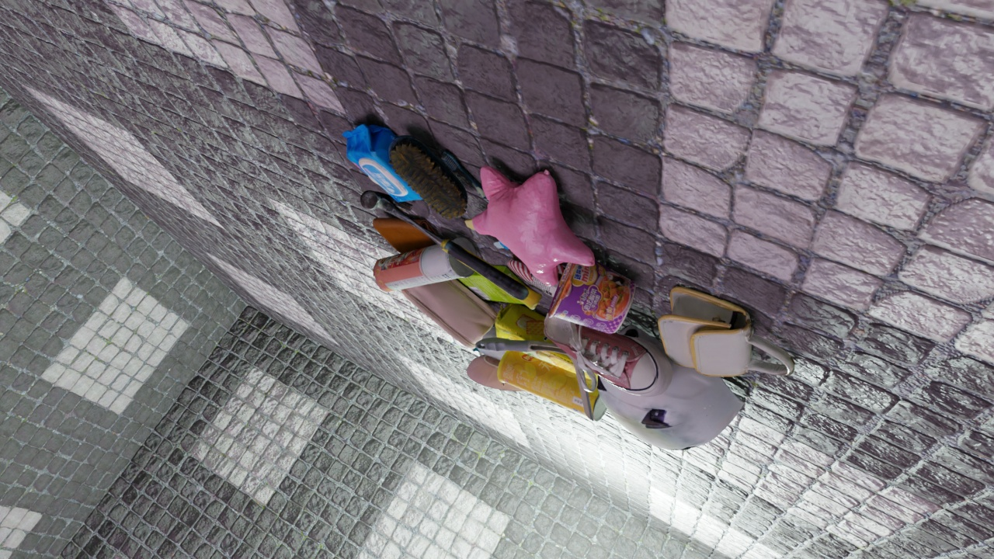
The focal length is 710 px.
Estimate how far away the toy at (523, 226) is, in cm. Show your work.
Opposite edges: (488, 165), (552, 286)
Real span parallel to the image plane ~ 18.1 cm
Span in the image = sqrt((552 - 488)**2 + (286 - 165)**2) = 137 px
Depth = focal length * real span / span in the image = 710 * 18.1 / 137 = 93.8 cm
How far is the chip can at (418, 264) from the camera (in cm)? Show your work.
Opposite edges: (374, 279), (476, 251)
Real span parallel to the image plane ~ 19.3 cm
Span in the image = sqrt((476 - 374)**2 + (279 - 251)**2) = 106 px
Depth = focal length * real span / span in the image = 710 * 19.3 / 106 = 129.3 cm
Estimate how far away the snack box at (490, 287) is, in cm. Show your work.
Opposite edges: (459, 278), (523, 302)
Real span parallel to the image plane ~ 12.7 cm
Span in the image = sqrt((523 - 459)**2 + (302 - 278)**2) = 68 px
Depth = focal length * real span / span in the image = 710 * 12.7 / 68 = 132.6 cm
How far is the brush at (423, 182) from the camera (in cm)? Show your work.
Opposite edges: (393, 140), (465, 212)
Real span parallel to the image plane ~ 14.7 cm
Span in the image = sqrt((465 - 393)**2 + (212 - 140)**2) = 102 px
Depth = focal length * real span / span in the image = 710 * 14.7 / 102 = 102.3 cm
